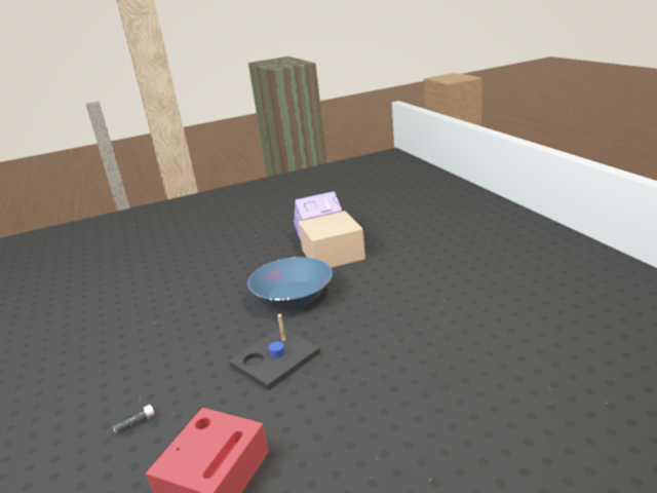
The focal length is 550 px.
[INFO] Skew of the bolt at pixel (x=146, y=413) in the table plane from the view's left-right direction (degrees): 37
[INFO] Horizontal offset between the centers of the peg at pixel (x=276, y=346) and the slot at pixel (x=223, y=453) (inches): 7.5
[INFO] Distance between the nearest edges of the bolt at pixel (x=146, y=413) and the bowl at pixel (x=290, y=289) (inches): 8.5
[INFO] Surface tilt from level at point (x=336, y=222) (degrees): 0
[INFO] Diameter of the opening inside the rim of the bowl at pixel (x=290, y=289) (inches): 4.9
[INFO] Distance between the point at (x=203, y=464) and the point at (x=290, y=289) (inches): 14.8
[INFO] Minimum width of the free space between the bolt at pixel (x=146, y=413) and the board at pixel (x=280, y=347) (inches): 4.3
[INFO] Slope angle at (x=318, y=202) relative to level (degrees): 35
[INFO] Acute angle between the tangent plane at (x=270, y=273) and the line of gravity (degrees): 38
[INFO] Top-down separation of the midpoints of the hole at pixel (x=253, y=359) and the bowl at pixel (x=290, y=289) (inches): 6.6
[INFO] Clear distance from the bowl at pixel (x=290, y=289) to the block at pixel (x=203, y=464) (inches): 8.8
